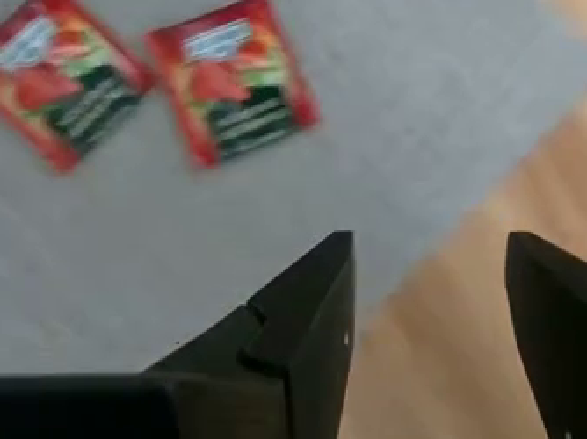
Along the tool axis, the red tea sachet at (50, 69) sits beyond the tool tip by one hundred eighty millimetres.
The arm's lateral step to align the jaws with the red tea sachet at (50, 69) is one hundred seventy-three millimetres to the left.
